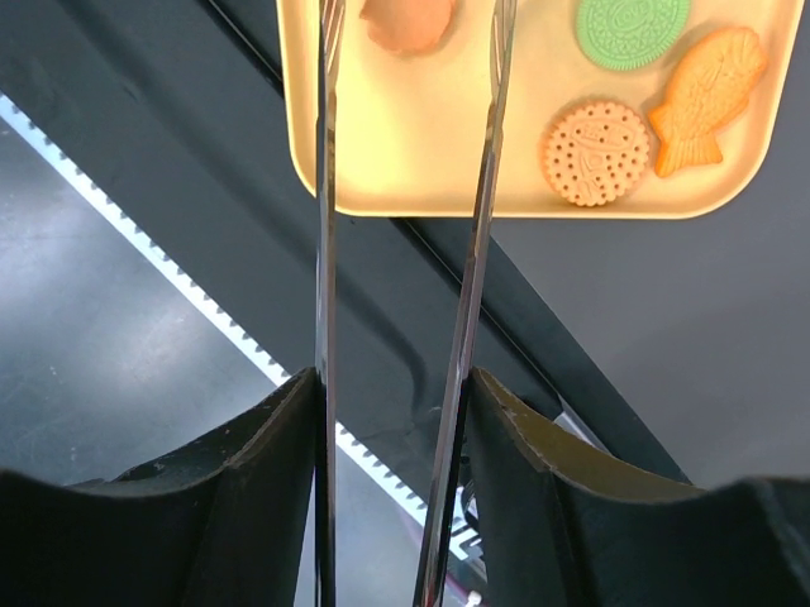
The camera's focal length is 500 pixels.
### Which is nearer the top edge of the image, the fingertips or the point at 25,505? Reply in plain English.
The fingertips are nearer the top of the image than the point at 25,505.

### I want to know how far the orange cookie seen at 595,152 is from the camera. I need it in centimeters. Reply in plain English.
Looks like 22.9 cm.

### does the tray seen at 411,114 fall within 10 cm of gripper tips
No

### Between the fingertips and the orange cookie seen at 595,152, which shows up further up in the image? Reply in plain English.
In the image, the orange cookie seen at 595,152 appears further up.

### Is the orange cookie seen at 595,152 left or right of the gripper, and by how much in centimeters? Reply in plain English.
From here, 9.3 cm right.

